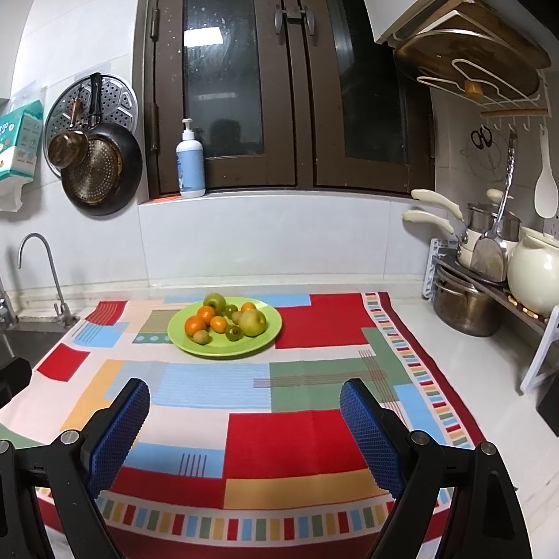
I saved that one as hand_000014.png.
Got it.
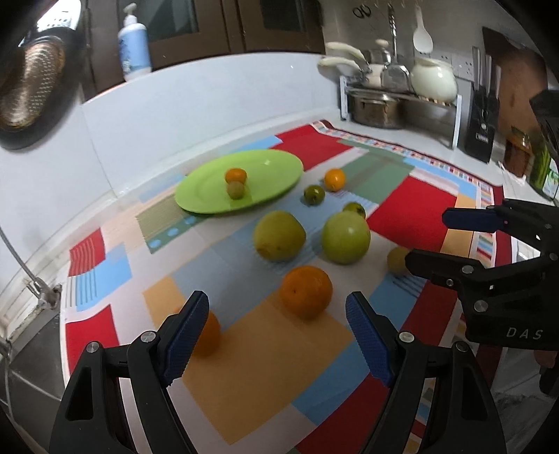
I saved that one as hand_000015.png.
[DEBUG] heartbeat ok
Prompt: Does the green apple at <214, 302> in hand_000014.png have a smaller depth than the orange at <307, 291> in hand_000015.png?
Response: no

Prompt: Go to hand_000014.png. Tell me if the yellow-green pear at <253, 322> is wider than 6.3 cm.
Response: no

